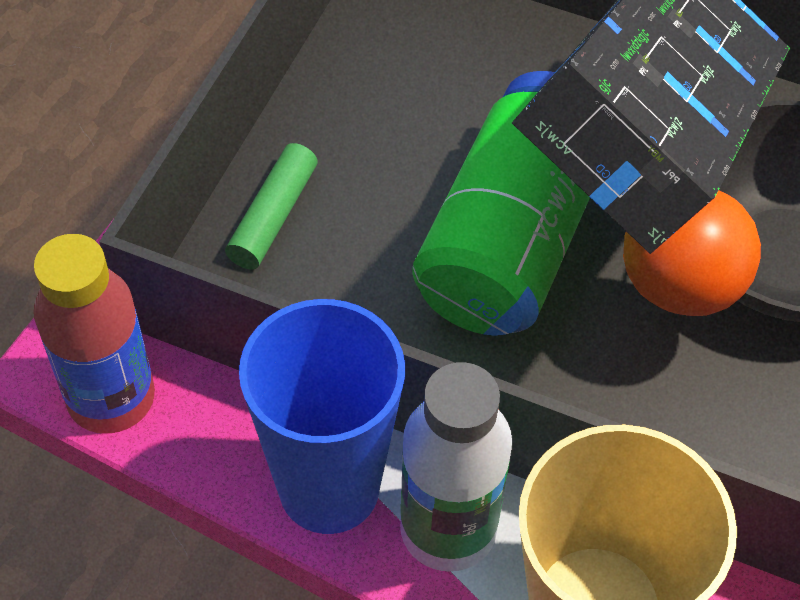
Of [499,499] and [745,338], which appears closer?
[499,499]

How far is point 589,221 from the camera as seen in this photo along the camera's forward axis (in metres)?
0.790

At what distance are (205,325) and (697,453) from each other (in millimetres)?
242

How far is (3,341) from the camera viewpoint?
4.803 ft

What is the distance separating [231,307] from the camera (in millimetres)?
691

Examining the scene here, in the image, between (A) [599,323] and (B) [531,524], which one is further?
(A) [599,323]

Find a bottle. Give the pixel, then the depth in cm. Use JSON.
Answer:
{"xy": [91, 336], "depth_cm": 65.0}

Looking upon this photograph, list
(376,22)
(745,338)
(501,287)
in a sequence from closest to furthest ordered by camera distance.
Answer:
1. (501,287)
2. (745,338)
3. (376,22)

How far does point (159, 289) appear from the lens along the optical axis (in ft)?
2.314

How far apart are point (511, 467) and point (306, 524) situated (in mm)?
102

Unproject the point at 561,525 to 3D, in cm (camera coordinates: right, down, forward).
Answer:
(7.2, 10.1, 66.1)

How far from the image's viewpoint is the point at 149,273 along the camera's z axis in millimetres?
696

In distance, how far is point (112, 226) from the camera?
0.696 meters

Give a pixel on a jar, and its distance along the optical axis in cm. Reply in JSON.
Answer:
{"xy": [500, 226], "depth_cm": 70.6}

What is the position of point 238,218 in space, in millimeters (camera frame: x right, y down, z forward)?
(-86, -43, 788)

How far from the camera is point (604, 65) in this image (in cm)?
61.4

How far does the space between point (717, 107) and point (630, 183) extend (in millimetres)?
73

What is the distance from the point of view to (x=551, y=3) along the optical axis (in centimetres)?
87.2

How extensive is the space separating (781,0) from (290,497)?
38.4 cm
